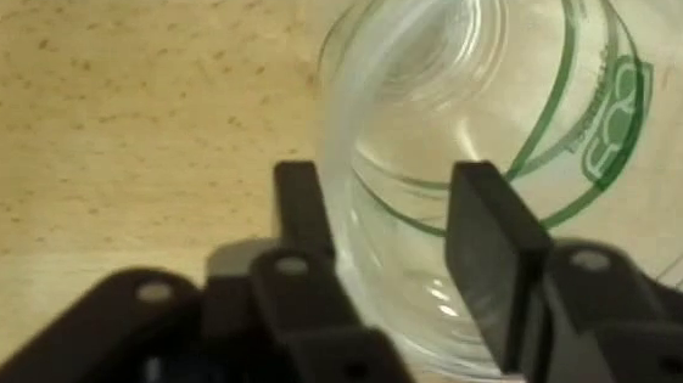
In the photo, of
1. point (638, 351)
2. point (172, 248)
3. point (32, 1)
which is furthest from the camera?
point (172, 248)

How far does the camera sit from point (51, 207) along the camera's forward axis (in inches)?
10.88

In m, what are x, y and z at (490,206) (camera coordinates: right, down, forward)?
(0.024, 0.002, 0.147)

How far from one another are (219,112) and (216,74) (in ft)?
0.041

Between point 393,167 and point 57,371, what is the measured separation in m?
0.203

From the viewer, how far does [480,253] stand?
0.490 ft

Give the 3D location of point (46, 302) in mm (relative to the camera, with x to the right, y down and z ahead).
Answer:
(-98, 37, 290)

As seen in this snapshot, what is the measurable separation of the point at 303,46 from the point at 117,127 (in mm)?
63

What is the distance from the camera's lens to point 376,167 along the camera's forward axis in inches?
11.50

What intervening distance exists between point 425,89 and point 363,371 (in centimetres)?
20.2

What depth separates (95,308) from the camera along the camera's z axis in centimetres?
11.1

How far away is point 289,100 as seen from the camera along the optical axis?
0.282m

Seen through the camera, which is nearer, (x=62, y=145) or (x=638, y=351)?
(x=638, y=351)

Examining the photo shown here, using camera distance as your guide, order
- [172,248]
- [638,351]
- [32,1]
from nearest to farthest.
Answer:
[638,351]
[32,1]
[172,248]

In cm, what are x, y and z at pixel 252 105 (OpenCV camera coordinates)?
(-2.8, -2.7, 27.9)

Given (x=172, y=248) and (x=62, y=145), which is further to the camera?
(x=172, y=248)

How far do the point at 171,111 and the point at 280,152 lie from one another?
0.126 ft

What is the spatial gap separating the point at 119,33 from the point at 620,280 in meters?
0.179

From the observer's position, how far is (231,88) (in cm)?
27.5

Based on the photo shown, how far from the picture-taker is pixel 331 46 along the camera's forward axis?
27.8cm

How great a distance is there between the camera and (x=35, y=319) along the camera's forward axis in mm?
292

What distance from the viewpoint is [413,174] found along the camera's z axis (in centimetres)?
29.5
